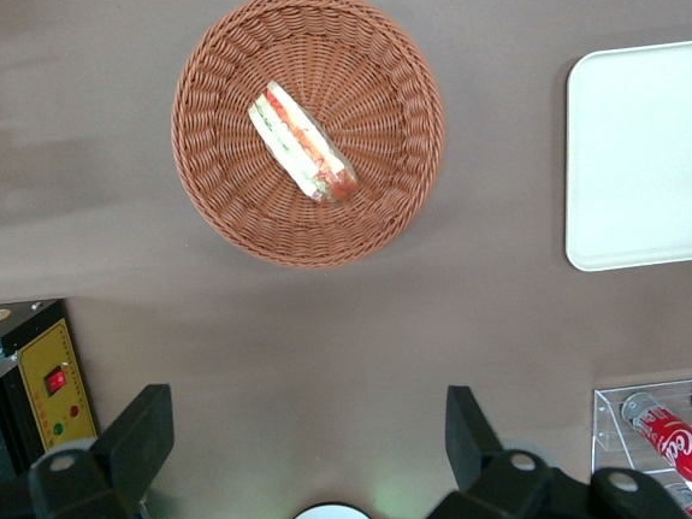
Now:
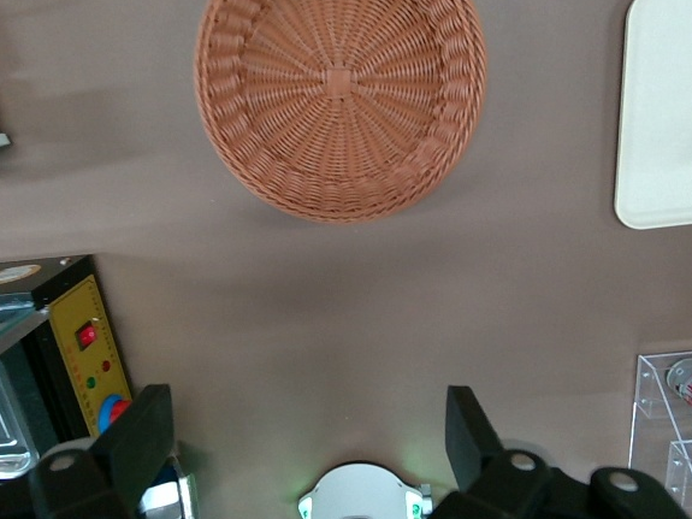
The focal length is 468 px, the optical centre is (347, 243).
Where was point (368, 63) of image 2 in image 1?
[336, 119]
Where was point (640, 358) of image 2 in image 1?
[596, 393]
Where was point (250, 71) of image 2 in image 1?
[225, 125]
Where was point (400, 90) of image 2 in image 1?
[365, 144]
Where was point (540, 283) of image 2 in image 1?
[501, 323]
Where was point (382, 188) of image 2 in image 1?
[349, 234]
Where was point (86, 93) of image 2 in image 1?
[64, 143]
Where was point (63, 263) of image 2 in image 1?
[34, 307]
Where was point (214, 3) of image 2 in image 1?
[192, 63]
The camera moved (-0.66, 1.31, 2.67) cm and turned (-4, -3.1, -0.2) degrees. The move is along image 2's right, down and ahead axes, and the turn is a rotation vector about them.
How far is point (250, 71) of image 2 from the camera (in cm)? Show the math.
Same point in image 1: (225, 125)
Lens distortion: small
Without the rotation = (225, 125) rotated by (4, 3.1, 0.2) degrees = (250, 91)
Parallax in y = 91 − 71 = 20 px
Pixels from centre = 91 − 243 = -152 px
Depth = (focal length × move down − pixels from centre × move ahead) ÷ parallax = (468 × 1.31 − (-152) × 2.67) ÷ 20 = (613.08 − (-405.84)) ÷ 20 = 1018.92 ÷ 20 = 50.9 cm
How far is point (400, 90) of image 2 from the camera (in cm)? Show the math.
Same point in image 1: (365, 144)
Lens distortion: small
Without the rotation = (365, 144) rotated by (4, 3.1, 0.2) degrees = (391, 109)
Parallax in y = 109 − 90 = 19 px
Pixels from centre = 109 − 243 = -134 px
Depth = (focal length × move down − pixels from centre × move ahead) ÷ parallax = (468 × 1.31 − (-134) × 2.67) ÷ 19 = (613.08 − (-357.78)) ÷ 19 = 970.86 ÷ 19 = 51.1 cm
